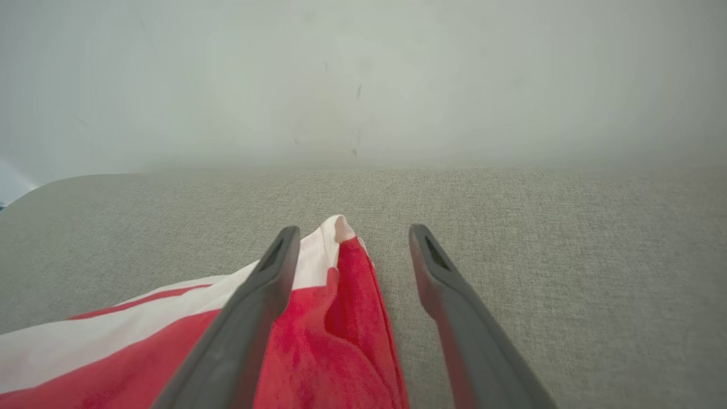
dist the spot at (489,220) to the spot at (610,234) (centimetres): 7.6
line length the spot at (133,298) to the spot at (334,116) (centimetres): 27.7
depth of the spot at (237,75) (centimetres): 34.4
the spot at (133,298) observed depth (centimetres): 19.8
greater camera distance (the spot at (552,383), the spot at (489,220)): spot at (489,220)
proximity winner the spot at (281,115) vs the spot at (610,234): spot at (610,234)
